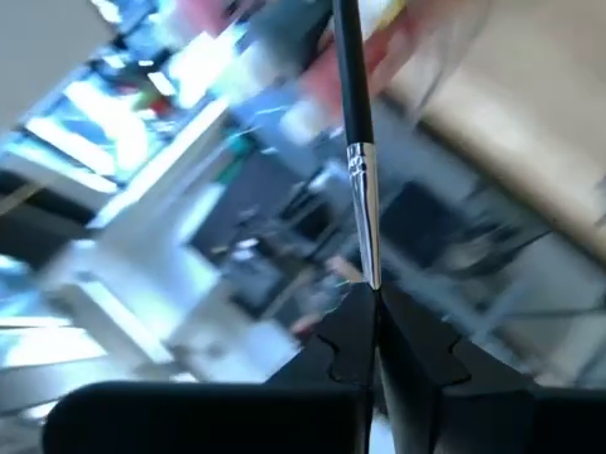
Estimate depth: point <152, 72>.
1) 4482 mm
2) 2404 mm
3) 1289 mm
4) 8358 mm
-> 2
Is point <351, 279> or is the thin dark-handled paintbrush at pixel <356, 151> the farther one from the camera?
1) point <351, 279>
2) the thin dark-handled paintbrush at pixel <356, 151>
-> 1
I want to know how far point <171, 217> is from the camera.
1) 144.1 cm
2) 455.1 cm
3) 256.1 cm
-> 2
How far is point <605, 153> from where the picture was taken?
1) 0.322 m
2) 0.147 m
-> 1
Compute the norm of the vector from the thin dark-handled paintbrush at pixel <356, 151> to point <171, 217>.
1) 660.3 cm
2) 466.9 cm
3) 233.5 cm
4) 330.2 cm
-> 2
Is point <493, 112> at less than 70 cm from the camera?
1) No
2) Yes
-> 2
